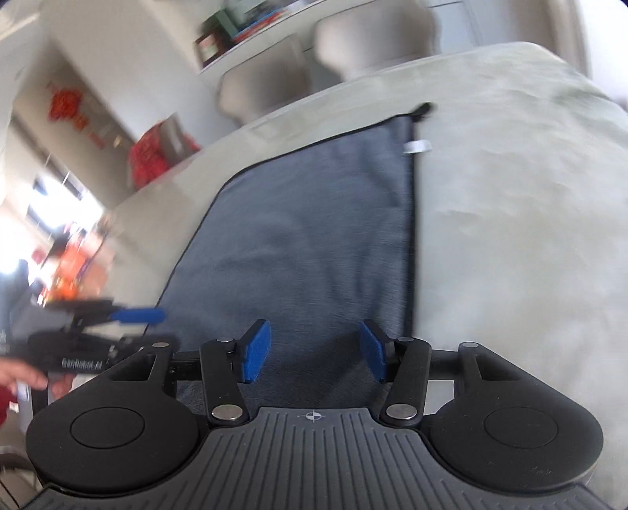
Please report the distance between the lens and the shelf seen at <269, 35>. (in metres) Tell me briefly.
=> About 1.007 m.
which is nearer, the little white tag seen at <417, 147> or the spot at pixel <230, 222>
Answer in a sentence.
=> I'd say the little white tag seen at <417, 147>.
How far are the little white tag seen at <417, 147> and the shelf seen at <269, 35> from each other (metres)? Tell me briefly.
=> 1.200 m or so.
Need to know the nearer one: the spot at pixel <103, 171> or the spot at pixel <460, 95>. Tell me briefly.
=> Should be the spot at pixel <460, 95>.
